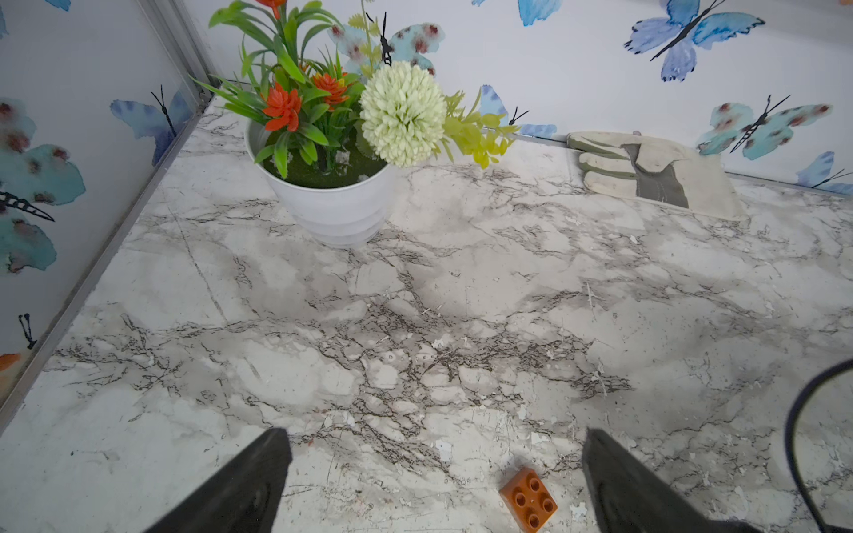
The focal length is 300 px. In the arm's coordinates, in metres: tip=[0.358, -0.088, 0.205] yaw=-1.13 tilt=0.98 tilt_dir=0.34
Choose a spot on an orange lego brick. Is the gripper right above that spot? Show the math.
Orange lego brick: pixel (531, 506)
Spot straight below the gripper: (398, 445)
Error right in the image ~ 0.107 m
Error up in the image ~ -0.041 m
Image right, in the arm's axes = (cos(yaw), sin(yaw)) = (cos(-1.13), sin(-1.13)) = (0.427, -0.904)
Image up, in the arm's axes = (-sin(yaw), cos(yaw)) = (0.904, 0.427)
Move = error right * image right + error up * image up = 0.107 * (0.427, -0.904) + (-0.041) * (0.904, 0.427) = (0.009, -0.114) m
Target = tip + move = (0.358, -0.088) + (0.009, -0.114) = (0.367, -0.202) m
Length of the move = sqrt(0.009**2 + (-0.114)**2) = 0.114 m
Lined up (within 0.02 m)? 0.114 >= 0.02, so no
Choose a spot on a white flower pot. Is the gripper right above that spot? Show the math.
White flower pot: pixel (342, 215)
Spot straight below the gripper: (398, 445)
Error right in the image ~ -0.061 m
Error up in the image ~ 0.165 m
Image right, in the arm's axes = (cos(yaw), sin(yaw)) = (cos(-1.13), sin(-1.13)) = (0.427, -0.904)
Image up, in the arm's axes = (-sin(yaw), cos(yaw)) = (0.904, 0.427)
Move = error right * image right + error up * image up = -0.061 * (0.427, -0.904) + 0.165 * (0.904, 0.427) = (0.123, 0.126) m
Target = tip + move = (0.358, -0.088) + (0.123, 0.126) = (0.481, 0.038) m
Length of the move = sqrt(0.123**2 + 0.126**2) = 0.176 m
Lined up (within 0.02 m)? 0.176 >= 0.02, so no
